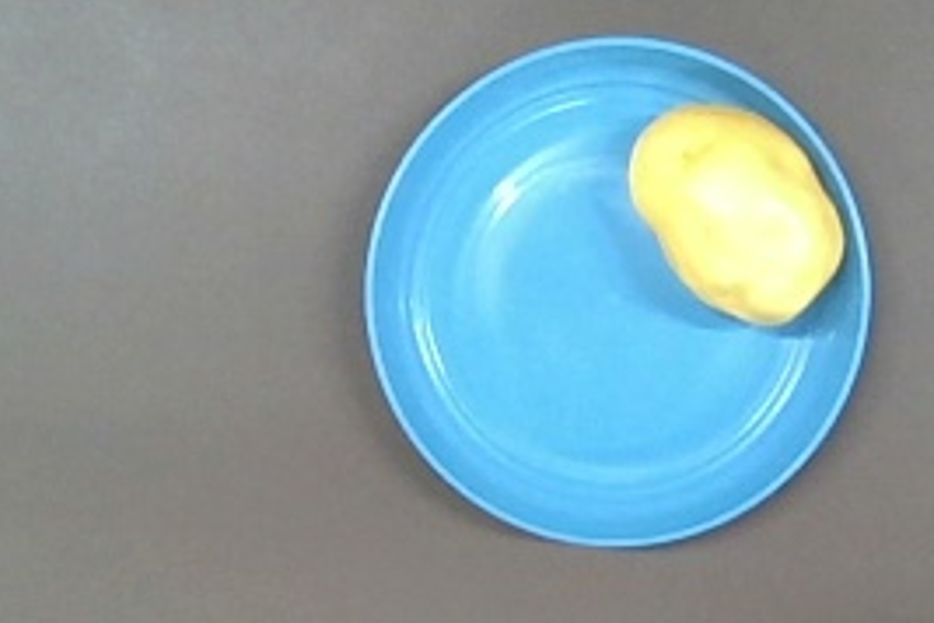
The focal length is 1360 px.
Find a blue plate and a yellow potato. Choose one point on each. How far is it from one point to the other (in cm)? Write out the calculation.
Blue plate: at (599, 411), depth ≈ 55.5 cm
Yellow potato: at (739, 211), depth ≈ 50.1 cm
Offset in the image plane ≈ 8.7 cm
Depth offset = 55.5 - 50.1 = 5.4 cm
Distance = √(offset in the image plane² + depth offset²) = √(8.7² + 5.4²) = 10.2 cm
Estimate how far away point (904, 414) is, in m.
0.56
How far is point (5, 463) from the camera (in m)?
0.57
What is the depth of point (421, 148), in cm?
53.6
